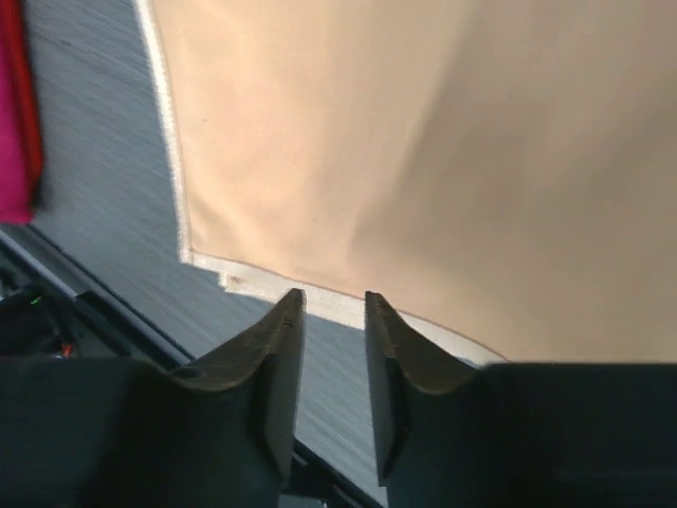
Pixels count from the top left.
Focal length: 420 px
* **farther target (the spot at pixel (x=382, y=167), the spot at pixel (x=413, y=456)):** the spot at pixel (x=382, y=167)
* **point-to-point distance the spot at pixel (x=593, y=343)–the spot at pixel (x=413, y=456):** 11.6 cm
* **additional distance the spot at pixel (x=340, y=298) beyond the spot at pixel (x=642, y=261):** 7.1 cm
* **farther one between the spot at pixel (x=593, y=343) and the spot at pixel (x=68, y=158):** the spot at pixel (x=68, y=158)
